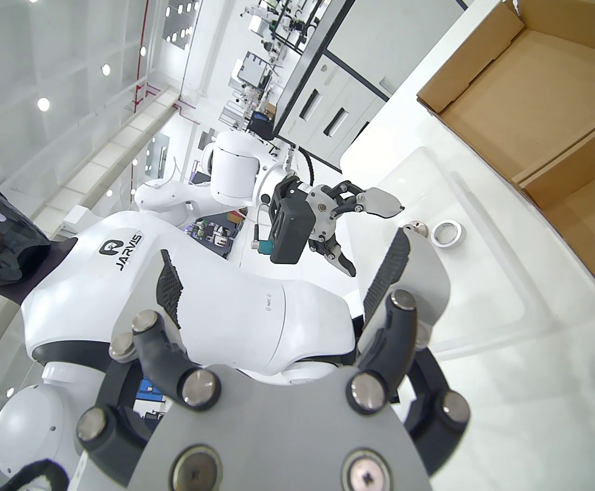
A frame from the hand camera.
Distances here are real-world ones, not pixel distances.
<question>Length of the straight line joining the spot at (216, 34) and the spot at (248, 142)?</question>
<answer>620.2 centimeters</answer>
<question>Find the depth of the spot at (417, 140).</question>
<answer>50.7 centimeters</answer>
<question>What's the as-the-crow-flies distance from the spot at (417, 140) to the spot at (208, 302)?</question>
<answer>57.6 centimeters</answer>
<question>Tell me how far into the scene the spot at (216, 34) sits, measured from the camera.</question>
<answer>461.9 centimeters</answer>
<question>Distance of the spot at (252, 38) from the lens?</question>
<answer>451.5 centimeters</answer>
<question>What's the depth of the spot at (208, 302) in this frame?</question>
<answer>41.4 centimeters</answer>
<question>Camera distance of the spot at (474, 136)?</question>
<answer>37.5 centimeters</answer>
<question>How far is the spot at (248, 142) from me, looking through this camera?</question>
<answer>32.1 centimeters</answer>
